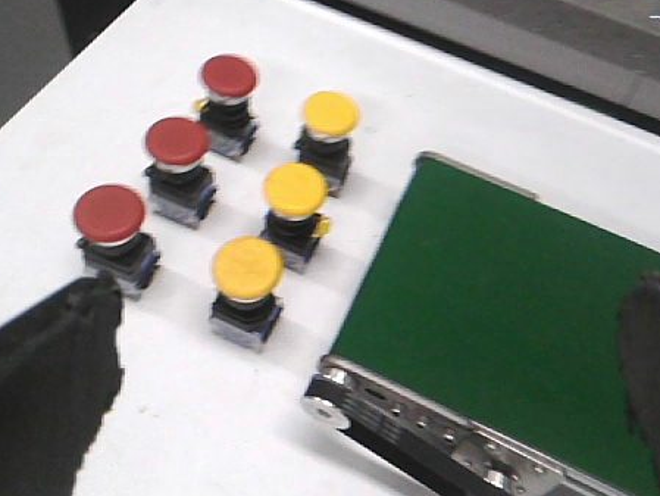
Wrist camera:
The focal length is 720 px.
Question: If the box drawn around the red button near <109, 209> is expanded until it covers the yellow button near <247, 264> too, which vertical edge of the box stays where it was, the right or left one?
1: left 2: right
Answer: 1

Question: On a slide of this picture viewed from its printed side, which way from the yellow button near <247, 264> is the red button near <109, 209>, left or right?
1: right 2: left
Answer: 2

